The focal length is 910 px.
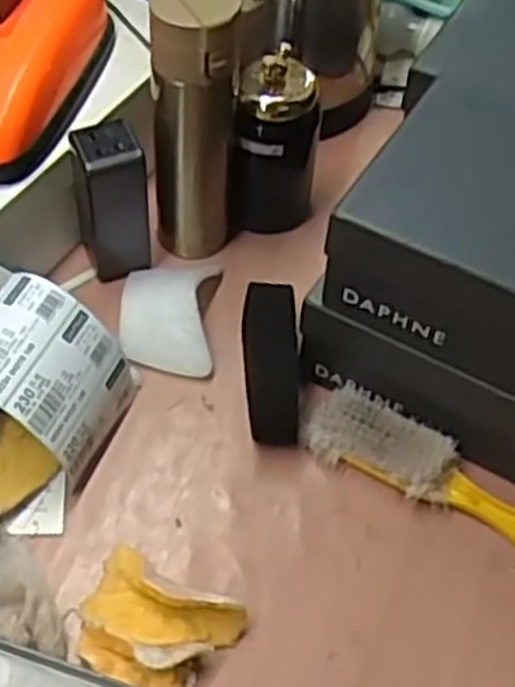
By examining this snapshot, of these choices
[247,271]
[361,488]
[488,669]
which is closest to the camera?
[488,669]

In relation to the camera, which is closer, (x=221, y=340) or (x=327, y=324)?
(x=327, y=324)

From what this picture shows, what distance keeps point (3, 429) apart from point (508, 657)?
0.38m

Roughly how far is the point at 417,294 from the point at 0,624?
0.35 m

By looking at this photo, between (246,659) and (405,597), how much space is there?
115 millimetres

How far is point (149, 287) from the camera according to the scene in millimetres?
742

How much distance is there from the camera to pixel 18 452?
658 millimetres

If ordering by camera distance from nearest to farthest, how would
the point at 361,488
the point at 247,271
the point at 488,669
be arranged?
the point at 488,669, the point at 361,488, the point at 247,271

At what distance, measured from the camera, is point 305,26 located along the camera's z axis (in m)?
0.86

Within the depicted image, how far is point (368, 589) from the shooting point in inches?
24.55

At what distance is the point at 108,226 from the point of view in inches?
28.91

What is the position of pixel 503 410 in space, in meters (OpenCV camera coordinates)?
(0.162, 0.045, 0.630)

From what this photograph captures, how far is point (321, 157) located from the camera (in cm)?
87.0

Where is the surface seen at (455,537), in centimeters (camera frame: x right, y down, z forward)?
(13.6, 13.5, 65.1)

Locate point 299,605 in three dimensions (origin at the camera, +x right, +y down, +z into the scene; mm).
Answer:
(27, 176, 616)

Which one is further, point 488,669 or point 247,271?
point 247,271

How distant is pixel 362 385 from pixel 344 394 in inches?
0.61

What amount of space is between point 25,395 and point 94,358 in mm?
63

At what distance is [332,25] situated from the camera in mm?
865

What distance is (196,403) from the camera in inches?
27.77

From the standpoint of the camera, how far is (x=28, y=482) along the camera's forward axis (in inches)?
25.63

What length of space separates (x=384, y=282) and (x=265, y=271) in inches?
8.20

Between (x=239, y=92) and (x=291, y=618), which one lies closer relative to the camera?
(x=291, y=618)
